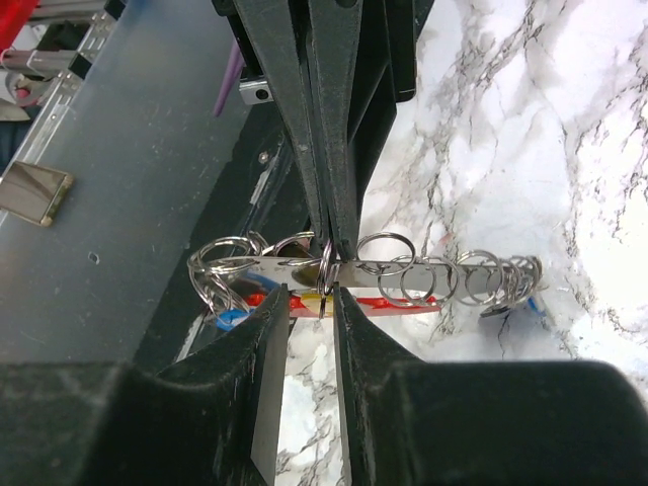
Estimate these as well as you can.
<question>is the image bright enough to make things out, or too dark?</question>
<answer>bright enough</answer>
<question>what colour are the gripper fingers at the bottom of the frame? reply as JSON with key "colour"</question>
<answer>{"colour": "black"}</answer>
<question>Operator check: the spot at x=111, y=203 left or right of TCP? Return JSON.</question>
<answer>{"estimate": "left"}</answer>
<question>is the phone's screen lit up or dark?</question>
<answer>dark</answer>
